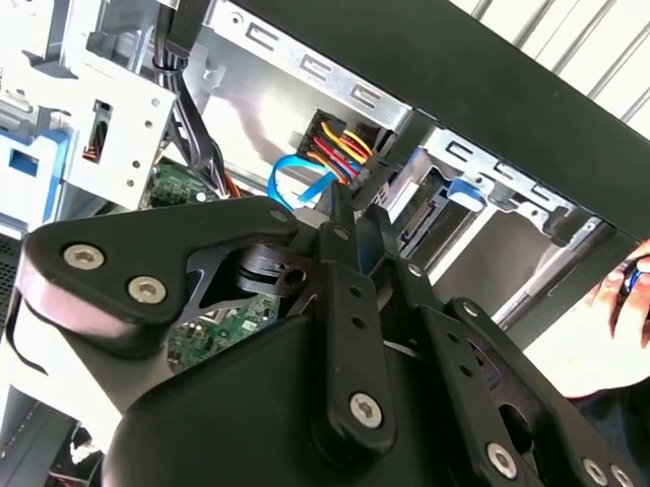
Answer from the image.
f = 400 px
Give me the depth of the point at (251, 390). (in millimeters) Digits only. 68
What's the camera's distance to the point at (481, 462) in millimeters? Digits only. 65
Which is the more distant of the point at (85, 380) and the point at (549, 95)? point at (549, 95)
